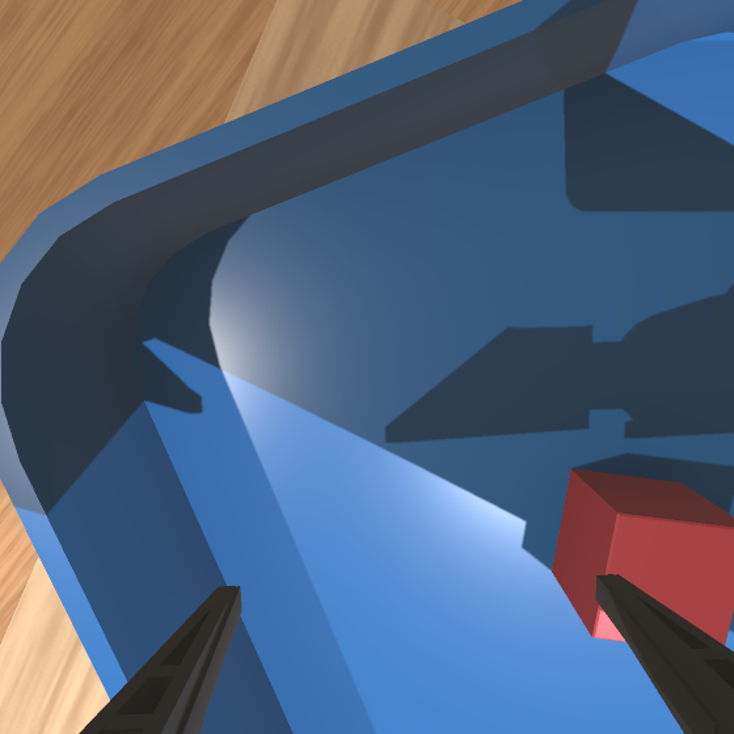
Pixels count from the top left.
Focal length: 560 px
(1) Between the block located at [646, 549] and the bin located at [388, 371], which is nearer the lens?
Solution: Of the bin located at [388, 371] and the block located at [646, 549], the one in front from the camera's view is the block.
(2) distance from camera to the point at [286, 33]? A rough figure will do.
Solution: The point at [286, 33] sits 0.17 m from the camera.
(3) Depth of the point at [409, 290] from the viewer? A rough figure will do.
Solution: The camera sees the point at [409, 290] at a depth of 0.18 m.
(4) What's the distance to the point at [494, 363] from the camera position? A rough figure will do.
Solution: By my estimate, the point at [494, 363] is 0.19 m from the camera.
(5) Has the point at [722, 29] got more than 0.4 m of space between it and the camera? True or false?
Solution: False
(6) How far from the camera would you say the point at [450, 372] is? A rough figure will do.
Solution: The depth of the point at [450, 372] is 0.19 m.
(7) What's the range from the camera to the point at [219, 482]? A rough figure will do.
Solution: From where the picture was taken, the point at [219, 482] is about 0.19 m away.
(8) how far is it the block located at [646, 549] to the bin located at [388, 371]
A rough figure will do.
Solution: The real-world distance between the block located at [646, 549] and the bin located at [388, 371] is approximately 0.09 m.
